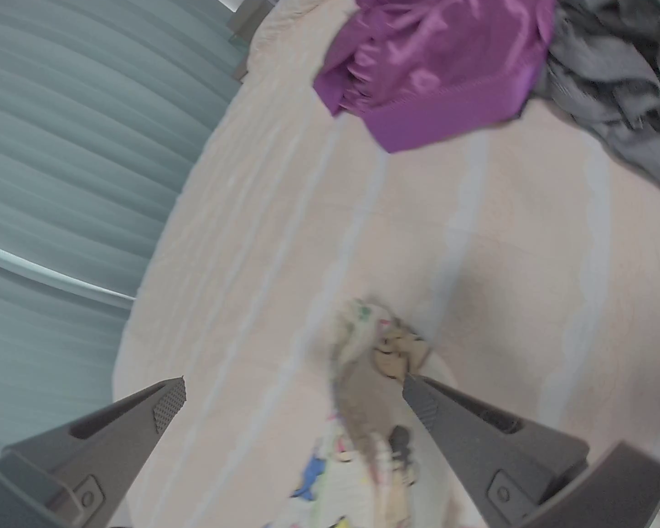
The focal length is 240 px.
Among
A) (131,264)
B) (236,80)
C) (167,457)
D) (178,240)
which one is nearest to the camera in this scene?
(167,457)

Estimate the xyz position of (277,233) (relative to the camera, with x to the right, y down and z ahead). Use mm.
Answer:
(-53, -32, 236)

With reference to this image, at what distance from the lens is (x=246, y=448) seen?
0.160 m

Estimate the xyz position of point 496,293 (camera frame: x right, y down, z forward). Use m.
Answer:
(0.083, 0.014, 0.106)

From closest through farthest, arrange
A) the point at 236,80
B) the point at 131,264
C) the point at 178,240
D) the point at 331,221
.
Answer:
the point at 331,221
the point at 178,240
the point at 131,264
the point at 236,80

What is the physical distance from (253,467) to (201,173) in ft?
2.323

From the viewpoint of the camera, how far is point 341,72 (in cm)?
18.5

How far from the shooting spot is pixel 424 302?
127mm

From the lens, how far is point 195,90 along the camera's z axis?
929 mm

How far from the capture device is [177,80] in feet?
2.764

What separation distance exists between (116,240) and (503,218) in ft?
4.382

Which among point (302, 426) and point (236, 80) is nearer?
point (302, 426)

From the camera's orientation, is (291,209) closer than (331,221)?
No

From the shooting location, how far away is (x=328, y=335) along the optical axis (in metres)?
0.157

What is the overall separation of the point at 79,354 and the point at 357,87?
1.598 m

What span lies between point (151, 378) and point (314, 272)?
0.429 metres

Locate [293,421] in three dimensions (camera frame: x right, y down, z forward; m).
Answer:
(-0.022, 0.112, 0.147)

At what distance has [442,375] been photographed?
0.108 metres

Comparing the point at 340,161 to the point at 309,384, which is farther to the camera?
the point at 340,161

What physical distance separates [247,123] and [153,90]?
0.901 meters

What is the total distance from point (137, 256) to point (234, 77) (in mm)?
1145

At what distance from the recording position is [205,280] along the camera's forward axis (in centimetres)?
31.2

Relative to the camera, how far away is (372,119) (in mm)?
164
